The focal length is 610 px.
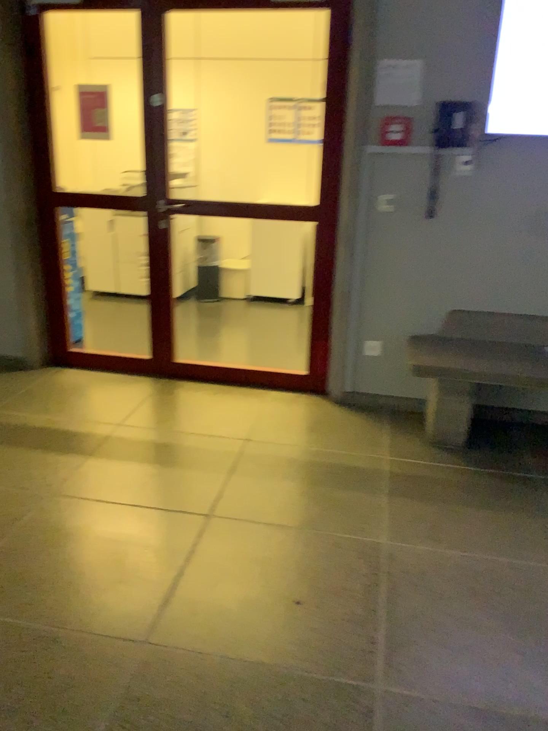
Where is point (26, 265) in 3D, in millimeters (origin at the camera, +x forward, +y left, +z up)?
(3744, 1527, 568)

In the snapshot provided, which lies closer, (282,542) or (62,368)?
(282,542)

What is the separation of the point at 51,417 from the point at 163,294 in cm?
100

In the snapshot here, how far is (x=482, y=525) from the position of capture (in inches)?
95.6

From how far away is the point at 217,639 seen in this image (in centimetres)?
182

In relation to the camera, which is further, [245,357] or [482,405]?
[245,357]

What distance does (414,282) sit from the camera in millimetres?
3275

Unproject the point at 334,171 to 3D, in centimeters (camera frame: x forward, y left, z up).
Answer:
(328, -33, 101)

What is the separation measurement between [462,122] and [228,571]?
2.31 metres

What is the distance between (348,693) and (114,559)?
3.05 feet

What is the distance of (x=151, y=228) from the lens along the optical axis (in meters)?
3.57

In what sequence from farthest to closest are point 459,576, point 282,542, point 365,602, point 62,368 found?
point 62,368 > point 282,542 > point 459,576 > point 365,602

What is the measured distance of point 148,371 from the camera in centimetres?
383

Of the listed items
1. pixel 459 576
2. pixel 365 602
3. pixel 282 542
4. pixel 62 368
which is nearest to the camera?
pixel 365 602

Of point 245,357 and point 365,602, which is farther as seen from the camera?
point 245,357

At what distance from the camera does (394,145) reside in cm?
307

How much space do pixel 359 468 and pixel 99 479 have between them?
3.85 ft

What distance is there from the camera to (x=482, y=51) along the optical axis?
286 cm

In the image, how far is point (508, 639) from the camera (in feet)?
6.10

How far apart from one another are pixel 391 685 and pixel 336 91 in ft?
8.98

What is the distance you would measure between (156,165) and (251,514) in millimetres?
2079

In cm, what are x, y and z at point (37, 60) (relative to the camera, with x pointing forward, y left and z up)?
(342, 133, 168)

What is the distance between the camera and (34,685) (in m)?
1.63
